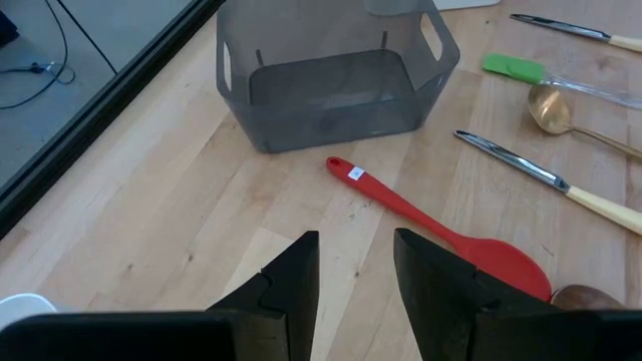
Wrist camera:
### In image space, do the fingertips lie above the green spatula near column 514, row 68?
no

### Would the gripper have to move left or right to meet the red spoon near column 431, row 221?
right

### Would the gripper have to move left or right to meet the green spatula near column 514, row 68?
right

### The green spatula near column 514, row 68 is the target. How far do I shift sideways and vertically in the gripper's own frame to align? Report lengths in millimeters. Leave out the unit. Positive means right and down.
195, -54

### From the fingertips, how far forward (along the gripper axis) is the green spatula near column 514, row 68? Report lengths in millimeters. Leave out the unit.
275

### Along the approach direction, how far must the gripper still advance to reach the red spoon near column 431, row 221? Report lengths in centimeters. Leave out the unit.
14.0

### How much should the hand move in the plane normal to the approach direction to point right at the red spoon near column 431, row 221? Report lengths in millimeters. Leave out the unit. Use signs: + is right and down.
77, 62

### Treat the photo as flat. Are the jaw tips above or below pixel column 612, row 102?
below

